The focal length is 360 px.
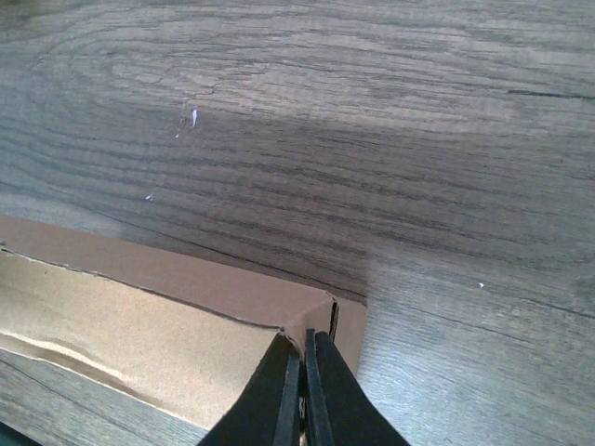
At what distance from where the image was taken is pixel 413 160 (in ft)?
0.656

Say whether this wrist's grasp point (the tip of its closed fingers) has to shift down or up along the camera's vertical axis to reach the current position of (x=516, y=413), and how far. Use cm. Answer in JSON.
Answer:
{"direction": "down", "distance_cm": 6.0}

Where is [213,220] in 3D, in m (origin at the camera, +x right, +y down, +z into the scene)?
(-0.054, -0.001, 0.236)

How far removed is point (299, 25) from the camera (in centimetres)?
22.6

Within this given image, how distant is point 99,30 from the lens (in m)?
0.277

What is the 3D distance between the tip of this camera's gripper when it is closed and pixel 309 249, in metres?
0.122

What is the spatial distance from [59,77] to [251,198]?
0.652 feet

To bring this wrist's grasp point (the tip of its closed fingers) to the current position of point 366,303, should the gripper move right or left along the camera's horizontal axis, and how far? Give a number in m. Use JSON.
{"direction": "right", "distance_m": 0.038}

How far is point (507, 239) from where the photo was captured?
0.183m

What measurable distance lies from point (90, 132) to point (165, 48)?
0.280 feet

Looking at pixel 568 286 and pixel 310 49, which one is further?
pixel 310 49

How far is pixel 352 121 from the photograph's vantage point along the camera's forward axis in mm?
212

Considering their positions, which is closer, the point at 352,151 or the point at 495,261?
the point at 495,261

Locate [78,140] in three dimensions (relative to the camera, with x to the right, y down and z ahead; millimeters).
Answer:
(-168, -63, 277)

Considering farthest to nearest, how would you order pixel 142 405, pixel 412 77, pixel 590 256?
pixel 142 405 → pixel 412 77 → pixel 590 256

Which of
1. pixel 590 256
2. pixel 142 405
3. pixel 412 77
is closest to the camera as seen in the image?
pixel 590 256

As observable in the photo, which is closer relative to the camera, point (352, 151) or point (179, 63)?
point (352, 151)

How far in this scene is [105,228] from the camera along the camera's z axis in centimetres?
26.4

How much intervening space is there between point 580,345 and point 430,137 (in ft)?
0.410

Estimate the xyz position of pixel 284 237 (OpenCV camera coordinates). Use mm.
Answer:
(-7, 9, 220)

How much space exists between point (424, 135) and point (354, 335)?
4.52 inches

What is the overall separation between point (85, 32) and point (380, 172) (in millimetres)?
257

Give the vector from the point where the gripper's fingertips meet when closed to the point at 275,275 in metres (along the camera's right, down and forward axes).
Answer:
(-0.014, -0.002, 0.126)

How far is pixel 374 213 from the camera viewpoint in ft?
0.672

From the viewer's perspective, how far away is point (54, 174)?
28.3 centimetres

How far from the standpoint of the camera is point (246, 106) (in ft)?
0.768
